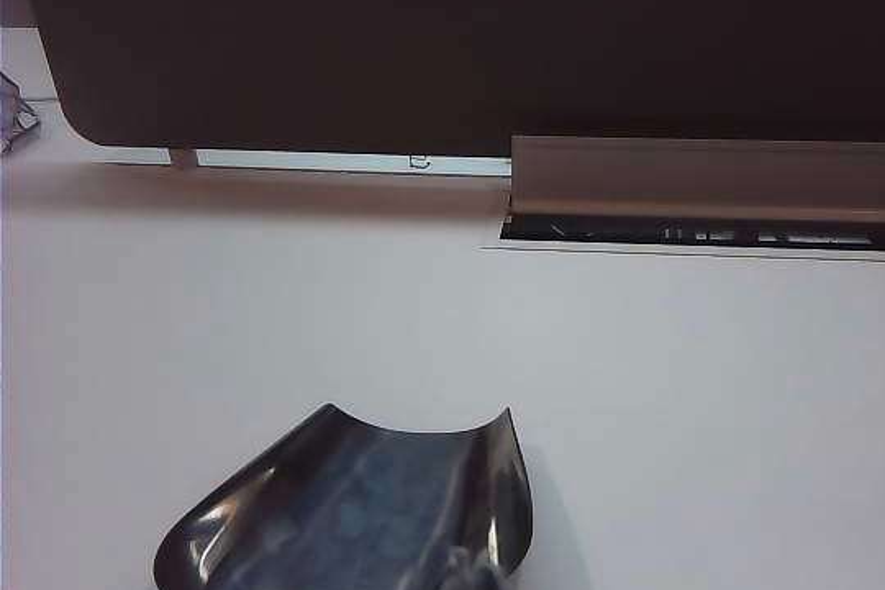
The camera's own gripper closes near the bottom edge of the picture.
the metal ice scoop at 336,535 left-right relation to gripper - left
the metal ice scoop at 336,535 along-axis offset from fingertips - 13.5 cm
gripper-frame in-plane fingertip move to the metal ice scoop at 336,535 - left: 7.0 cm and down: 14.9 cm
